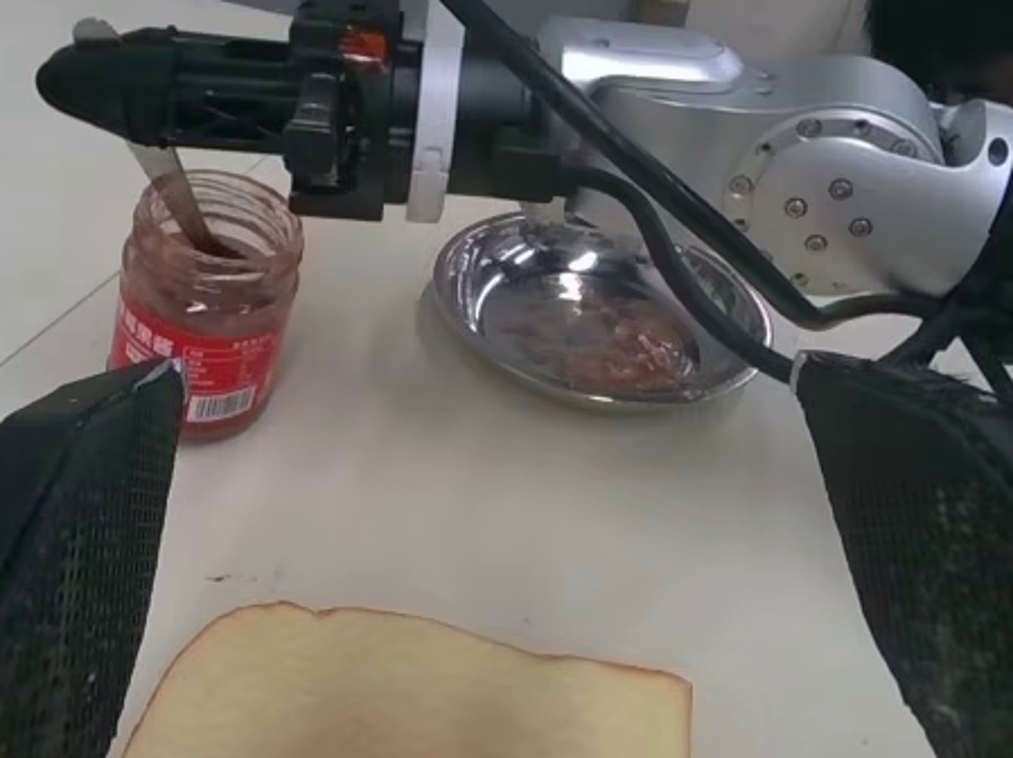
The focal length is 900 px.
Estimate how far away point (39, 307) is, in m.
0.360
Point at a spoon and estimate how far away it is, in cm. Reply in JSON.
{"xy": [161, 179], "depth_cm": 27.1}
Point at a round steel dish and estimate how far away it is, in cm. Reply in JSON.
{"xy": [599, 312], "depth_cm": 39.0}
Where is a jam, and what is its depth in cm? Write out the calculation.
Position in the image: (210, 285)
Edge pixels: (121, 283), (284, 327)
Size in the image = sqrt((284 - 121)**2 + (327 - 283)**2) = 169 px
Real size ~ 5.6 cm
Depth = focal length * real size / size in the image = 900 * 5.6 / 169 = 29.8 cm
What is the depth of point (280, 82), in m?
0.238
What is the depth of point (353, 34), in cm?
22.3
